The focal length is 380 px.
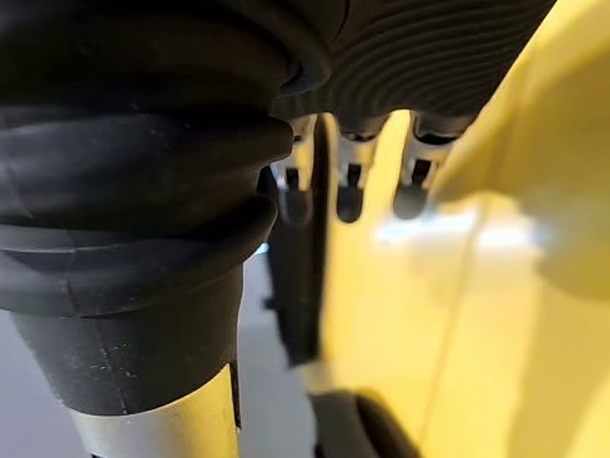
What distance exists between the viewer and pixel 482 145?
11.7cm

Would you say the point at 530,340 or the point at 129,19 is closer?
the point at 129,19

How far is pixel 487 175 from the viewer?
11.5 cm

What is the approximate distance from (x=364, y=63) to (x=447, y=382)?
0.341ft

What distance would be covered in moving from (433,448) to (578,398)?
62 mm

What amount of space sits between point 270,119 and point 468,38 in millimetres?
42

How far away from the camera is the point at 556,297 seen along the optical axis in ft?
0.303

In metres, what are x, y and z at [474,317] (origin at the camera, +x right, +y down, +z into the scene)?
(0.053, 0.028, 0.116)

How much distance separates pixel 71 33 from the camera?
0.125 feet

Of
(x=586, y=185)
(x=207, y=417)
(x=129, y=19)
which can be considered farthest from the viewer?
(x=586, y=185)

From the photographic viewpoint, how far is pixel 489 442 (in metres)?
0.108

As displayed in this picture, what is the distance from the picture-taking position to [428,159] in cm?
11.7

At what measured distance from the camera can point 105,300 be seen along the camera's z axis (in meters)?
0.047

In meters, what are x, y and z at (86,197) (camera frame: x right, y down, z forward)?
(-0.025, -0.004, 0.044)

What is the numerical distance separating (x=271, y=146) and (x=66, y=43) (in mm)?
30

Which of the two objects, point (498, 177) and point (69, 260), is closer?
point (69, 260)

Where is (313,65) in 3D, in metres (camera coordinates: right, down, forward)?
(0.002, -0.029, 0.069)

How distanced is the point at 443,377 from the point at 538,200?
0.067 meters

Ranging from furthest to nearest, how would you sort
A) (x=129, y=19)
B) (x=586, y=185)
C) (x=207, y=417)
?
(x=586, y=185), (x=207, y=417), (x=129, y=19)

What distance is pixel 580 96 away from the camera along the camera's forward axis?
0.302 ft

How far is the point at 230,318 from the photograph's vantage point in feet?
0.205

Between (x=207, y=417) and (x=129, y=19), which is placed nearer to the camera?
(x=129, y=19)

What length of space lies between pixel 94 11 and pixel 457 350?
0.411 feet
